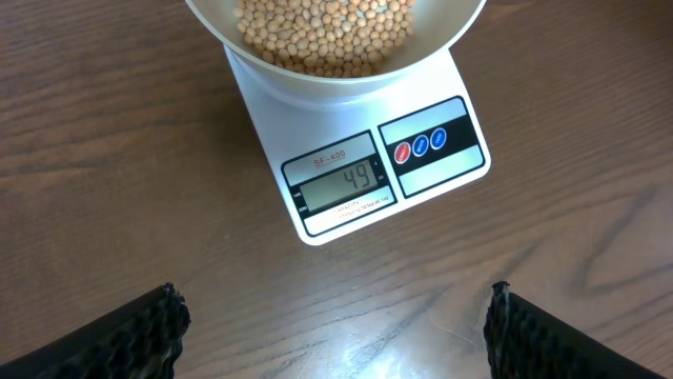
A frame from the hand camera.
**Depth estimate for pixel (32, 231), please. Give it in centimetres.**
24.0 centimetres

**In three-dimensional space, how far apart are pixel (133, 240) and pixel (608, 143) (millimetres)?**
384 millimetres

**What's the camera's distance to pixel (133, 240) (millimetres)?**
245 millimetres

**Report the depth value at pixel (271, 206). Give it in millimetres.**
256 millimetres

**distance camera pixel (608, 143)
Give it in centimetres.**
28.2 centimetres

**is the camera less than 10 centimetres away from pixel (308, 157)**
No

